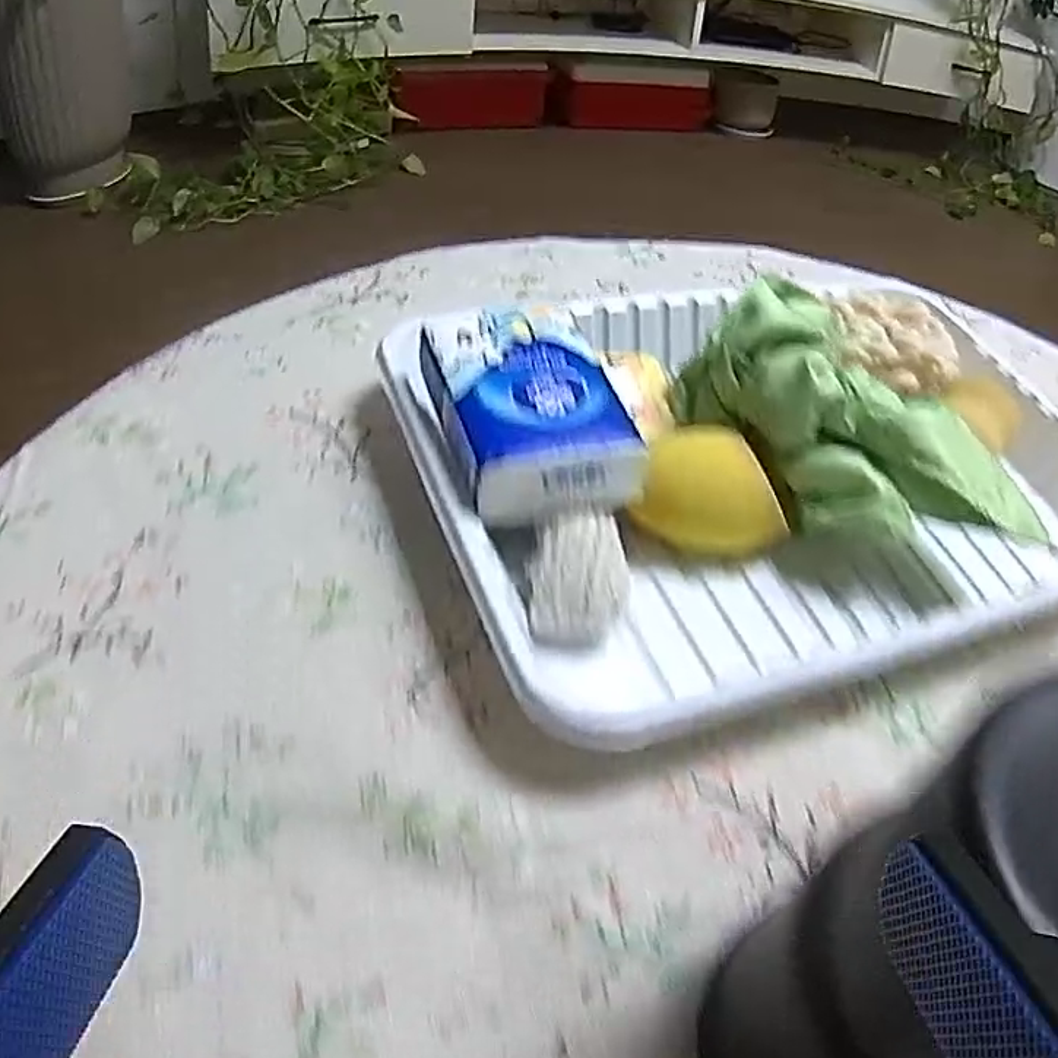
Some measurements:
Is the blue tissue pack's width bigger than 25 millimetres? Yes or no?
Yes.

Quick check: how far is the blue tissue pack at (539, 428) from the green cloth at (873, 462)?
112 millimetres.

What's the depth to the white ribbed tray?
274 millimetres.

